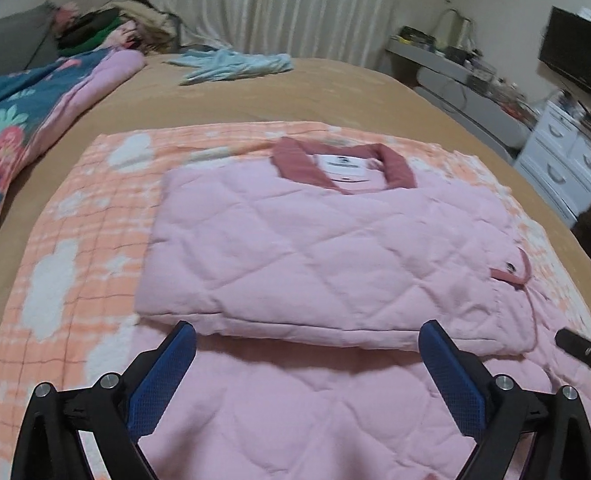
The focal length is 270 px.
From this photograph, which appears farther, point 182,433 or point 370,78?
point 370,78

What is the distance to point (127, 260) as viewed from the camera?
279mm

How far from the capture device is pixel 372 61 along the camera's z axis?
7.478 ft

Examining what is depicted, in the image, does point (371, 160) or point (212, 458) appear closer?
point (212, 458)

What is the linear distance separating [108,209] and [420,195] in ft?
1.405

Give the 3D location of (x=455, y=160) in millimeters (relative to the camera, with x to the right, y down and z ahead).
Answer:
(401, -206, 589)

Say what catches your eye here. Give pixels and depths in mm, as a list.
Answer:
- tan bed (262,94): 710 mm
- dark pink collar (297,164): 390 mm
- light blue garment (234,64): 841 mm
- pink quilted jacket (306,251): 231 mm

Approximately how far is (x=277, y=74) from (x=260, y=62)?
87mm

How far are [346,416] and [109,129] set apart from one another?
0.713m

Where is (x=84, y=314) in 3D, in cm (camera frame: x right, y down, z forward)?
(-22.5, 7.6, 21.9)

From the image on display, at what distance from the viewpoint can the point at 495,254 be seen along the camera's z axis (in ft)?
0.916

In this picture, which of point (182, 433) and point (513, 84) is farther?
point (513, 84)

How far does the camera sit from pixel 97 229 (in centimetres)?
30.2

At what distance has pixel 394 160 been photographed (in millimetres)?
441

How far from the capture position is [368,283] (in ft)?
0.705

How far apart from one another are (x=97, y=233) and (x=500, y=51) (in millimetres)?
2597

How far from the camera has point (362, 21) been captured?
1.938 m

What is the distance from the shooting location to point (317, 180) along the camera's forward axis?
0.375 m
